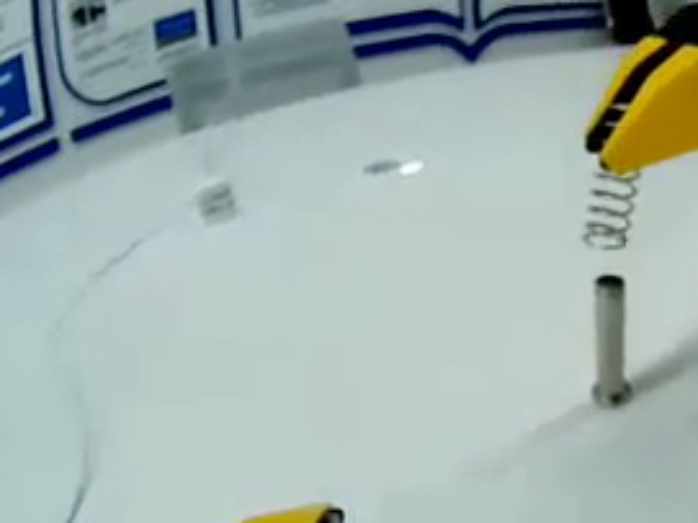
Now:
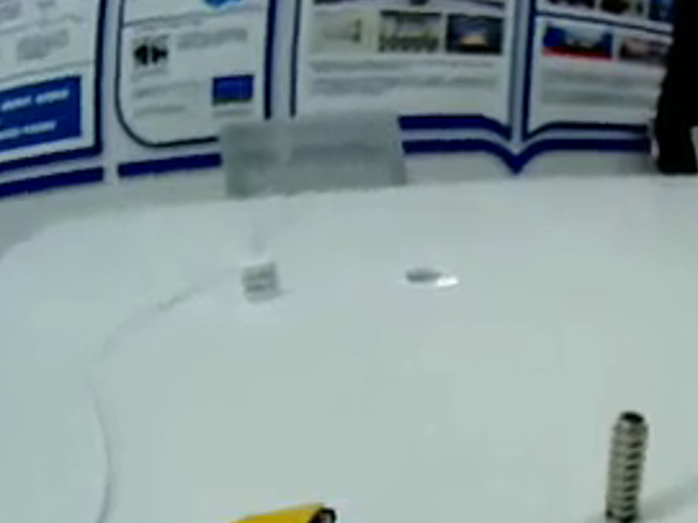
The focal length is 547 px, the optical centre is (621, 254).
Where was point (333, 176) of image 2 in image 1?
[285, 91]
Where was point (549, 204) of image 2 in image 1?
[507, 86]
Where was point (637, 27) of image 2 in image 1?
out of view
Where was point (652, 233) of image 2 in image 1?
hidden
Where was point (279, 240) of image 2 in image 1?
[234, 160]
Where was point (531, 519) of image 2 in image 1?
[513, 399]
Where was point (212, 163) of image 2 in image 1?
[163, 106]
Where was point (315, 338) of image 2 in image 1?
[278, 249]
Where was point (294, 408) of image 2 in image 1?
[262, 323]
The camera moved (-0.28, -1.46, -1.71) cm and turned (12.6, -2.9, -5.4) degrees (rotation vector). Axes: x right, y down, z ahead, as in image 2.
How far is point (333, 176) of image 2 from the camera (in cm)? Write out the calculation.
Same point in image 1: (285, 91)
Lens distortion: too large to triangulate
Estimated depth ≈ 101.7 cm
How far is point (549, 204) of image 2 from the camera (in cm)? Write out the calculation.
Same point in image 1: (507, 86)
Lens distortion: too large to triangulate
Estimated depth ≈ 93.5 cm
